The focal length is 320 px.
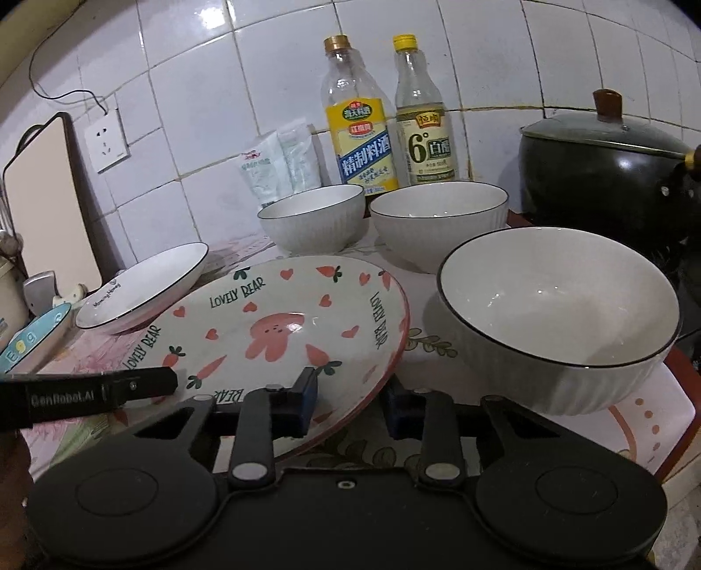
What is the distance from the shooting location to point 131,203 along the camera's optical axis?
46.4 cm

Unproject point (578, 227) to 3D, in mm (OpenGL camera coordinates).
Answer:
(239, 80, -267)

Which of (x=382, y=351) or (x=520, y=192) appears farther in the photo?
(x=520, y=192)

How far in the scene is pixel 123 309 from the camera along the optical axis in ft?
1.185

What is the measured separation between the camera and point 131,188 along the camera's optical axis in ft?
1.477

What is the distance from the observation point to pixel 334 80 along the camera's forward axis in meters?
0.352

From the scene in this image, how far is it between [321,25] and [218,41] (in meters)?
0.154

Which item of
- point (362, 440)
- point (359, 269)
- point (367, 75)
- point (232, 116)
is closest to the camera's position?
point (362, 440)

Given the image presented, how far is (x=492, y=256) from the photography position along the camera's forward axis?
168 mm

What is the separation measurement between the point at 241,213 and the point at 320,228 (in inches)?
9.48

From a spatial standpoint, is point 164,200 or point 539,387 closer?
point 539,387

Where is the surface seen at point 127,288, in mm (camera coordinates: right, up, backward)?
(-311, 24, -391)

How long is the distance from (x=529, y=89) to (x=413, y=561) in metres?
0.581

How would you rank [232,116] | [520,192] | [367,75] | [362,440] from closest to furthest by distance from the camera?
[362,440] → [367,75] → [232,116] → [520,192]

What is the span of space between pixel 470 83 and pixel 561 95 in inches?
6.87

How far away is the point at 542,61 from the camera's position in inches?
13.51

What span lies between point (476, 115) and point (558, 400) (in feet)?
1.524

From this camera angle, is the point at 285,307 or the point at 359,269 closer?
the point at 359,269

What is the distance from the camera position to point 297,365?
7.28 inches

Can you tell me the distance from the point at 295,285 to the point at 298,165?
9.44 inches

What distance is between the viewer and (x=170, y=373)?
186 mm

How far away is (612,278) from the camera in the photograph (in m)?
0.133

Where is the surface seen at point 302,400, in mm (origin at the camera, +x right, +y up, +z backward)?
(-14, -31, -102)
